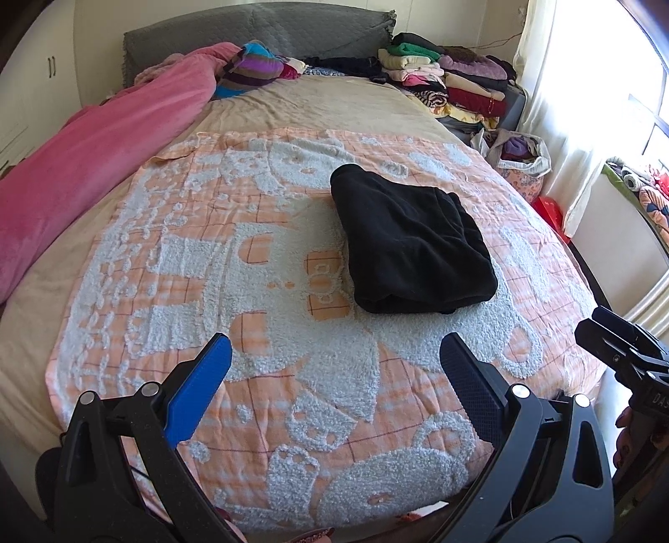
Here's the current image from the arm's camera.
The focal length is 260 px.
[INFO] measured distance the folded black fleece garment at x=412, y=250 to the spot at x=543, y=310: 284 millimetres
[INFO] distance from camera to the folded black fleece garment at x=412, y=250: 273 millimetres
[INFO] real distance the orange-and-white checked terry blanket at x=251, y=292 to the spot at x=440, y=67: 1862 millimetres
[INFO] the spot at x=440, y=67 z-depth: 1244 millimetres
[INFO] measured distance the spot at x=199, y=302 to the spot at x=521, y=174: 1656 millimetres
[INFO] the spot at x=445, y=286 camera depth: 270 millimetres
[INFO] the orange-and-white checked terry blanket at x=251, y=292 observed depth: 294 millimetres
[INFO] the spot at x=235, y=61 camera range: 781 millimetres
